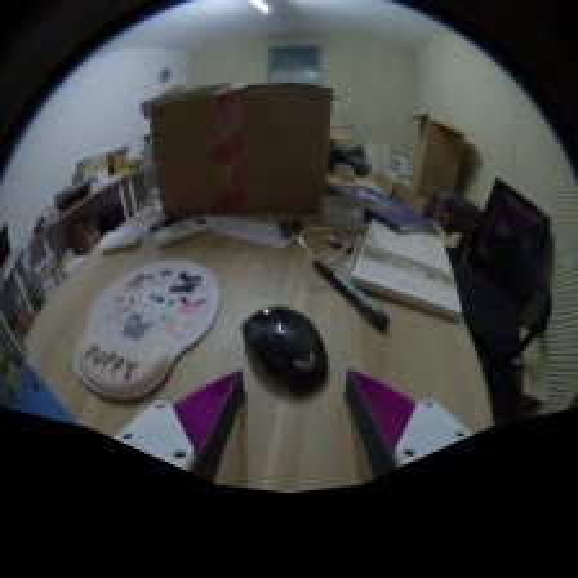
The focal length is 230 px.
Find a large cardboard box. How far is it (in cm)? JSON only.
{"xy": [251, 148], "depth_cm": 40.7}
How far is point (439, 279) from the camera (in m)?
0.303
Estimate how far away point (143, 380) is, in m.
0.172
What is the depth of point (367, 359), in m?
0.220
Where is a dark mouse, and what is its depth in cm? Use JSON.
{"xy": [285, 339], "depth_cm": 20.3}
